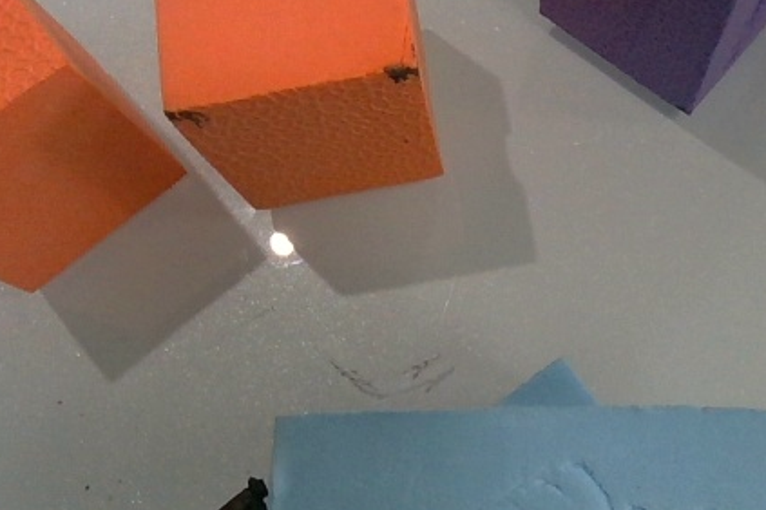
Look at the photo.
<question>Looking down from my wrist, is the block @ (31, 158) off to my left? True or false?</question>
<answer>True.</answer>
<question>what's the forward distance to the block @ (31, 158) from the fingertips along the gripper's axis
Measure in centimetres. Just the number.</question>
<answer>9.7</answer>
